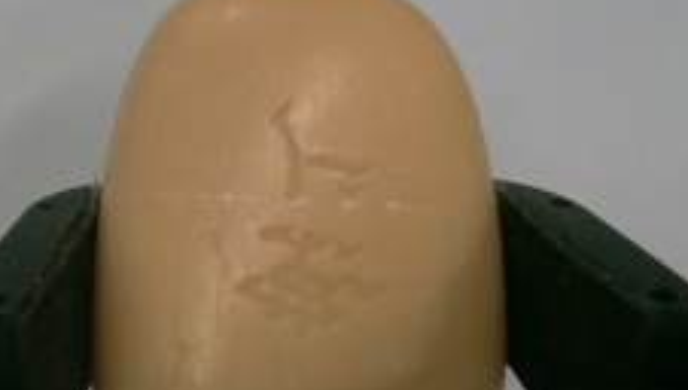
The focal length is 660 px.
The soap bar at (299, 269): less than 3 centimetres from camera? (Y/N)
N.
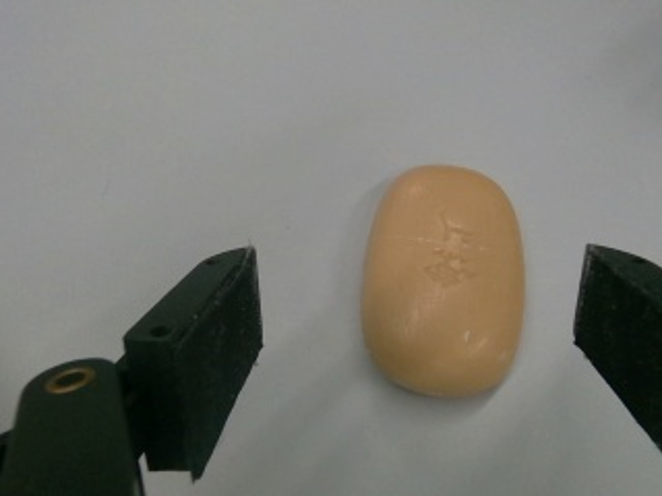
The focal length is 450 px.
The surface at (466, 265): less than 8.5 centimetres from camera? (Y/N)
N.
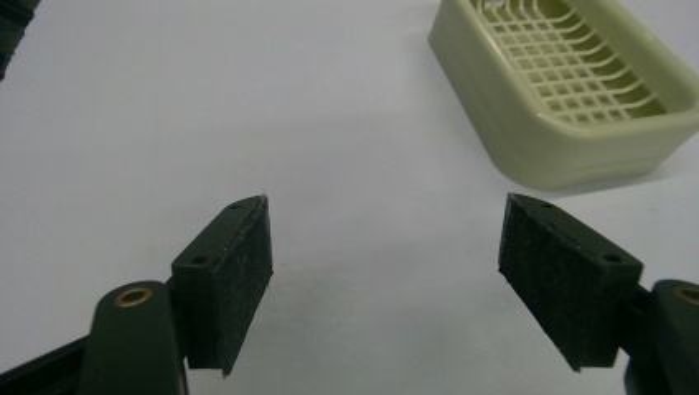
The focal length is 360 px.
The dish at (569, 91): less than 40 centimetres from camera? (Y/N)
Y.
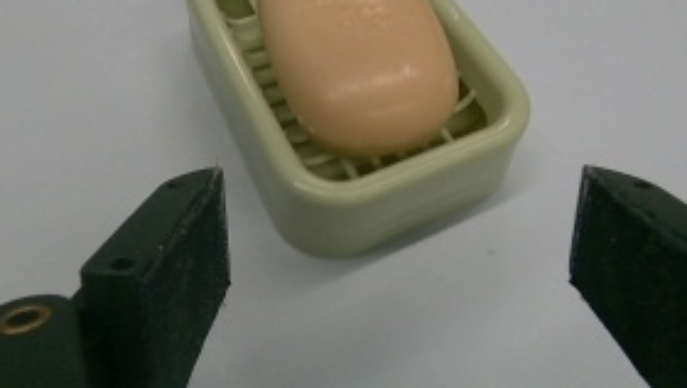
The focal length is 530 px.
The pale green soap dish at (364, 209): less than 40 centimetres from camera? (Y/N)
Y.
